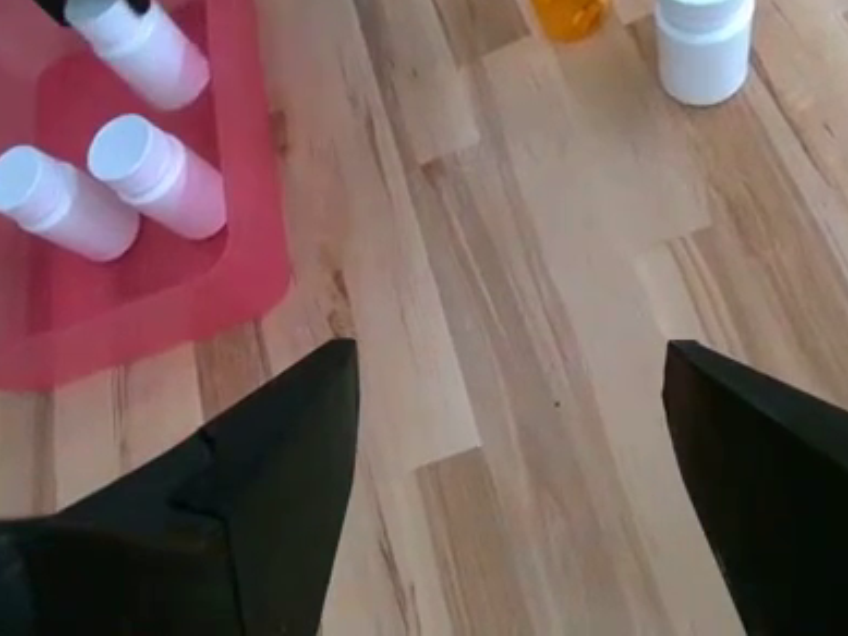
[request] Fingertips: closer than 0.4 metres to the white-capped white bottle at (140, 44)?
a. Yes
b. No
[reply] a.
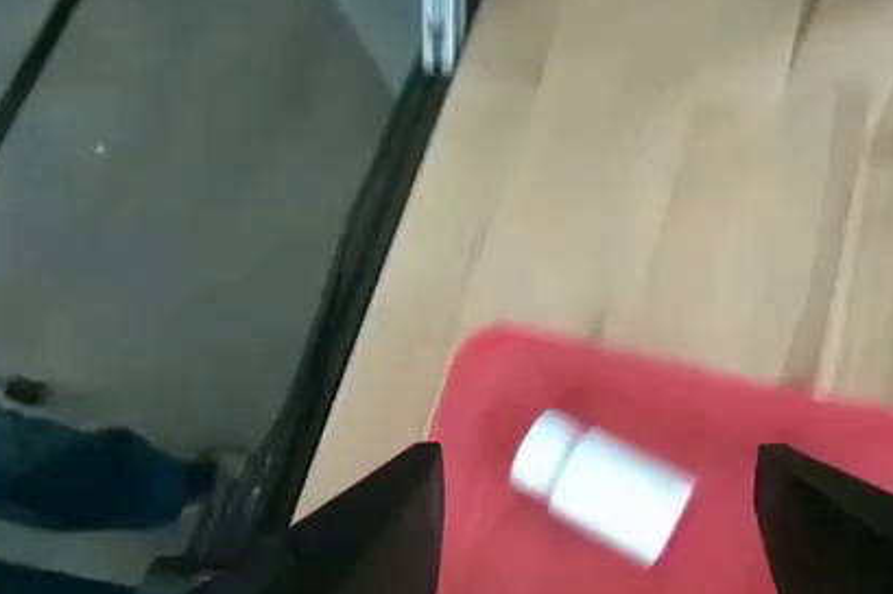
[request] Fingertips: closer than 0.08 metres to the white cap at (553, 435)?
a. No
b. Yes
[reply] a.
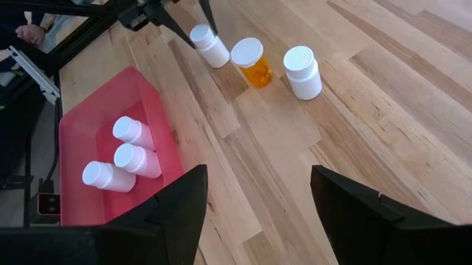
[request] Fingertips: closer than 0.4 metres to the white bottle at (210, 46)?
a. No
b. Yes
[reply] b.
